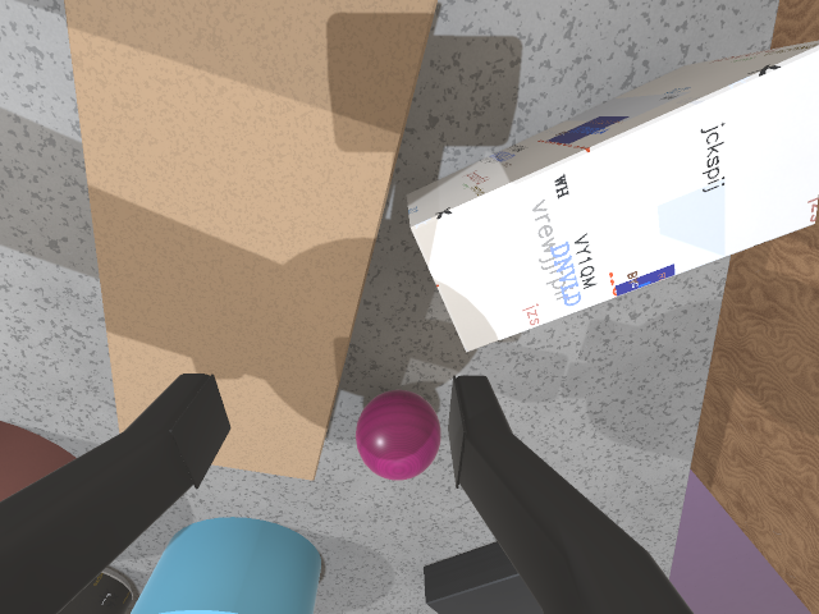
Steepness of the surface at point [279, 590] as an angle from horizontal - 90°
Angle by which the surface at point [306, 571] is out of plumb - 0°
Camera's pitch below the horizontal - 62°
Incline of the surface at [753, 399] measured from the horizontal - 90°
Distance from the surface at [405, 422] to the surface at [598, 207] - 10.7 centimetres
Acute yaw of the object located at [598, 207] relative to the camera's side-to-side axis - 24°
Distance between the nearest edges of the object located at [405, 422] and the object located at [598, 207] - 4.8 centimetres
